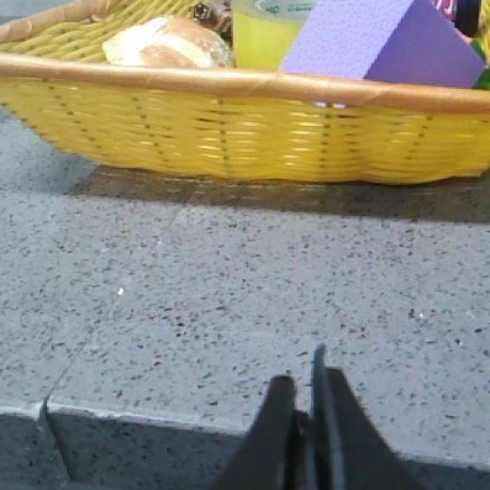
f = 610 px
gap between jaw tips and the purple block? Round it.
Approx. 0.19 m
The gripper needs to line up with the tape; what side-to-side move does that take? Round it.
0.02 m to the left
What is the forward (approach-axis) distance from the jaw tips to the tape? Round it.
Approx. 0.27 m
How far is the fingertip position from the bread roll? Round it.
Approx. 0.27 m
